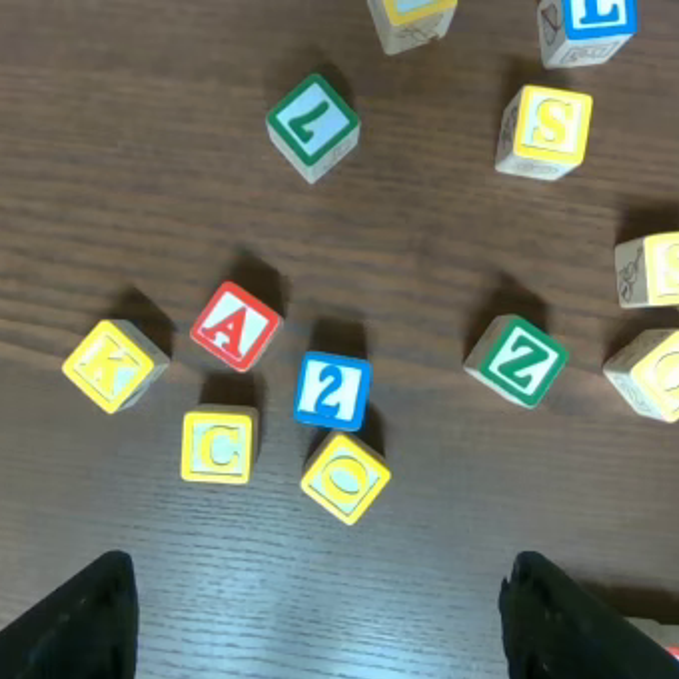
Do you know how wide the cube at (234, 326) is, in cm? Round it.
About 3 cm.
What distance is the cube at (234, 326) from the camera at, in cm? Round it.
About 28 cm.
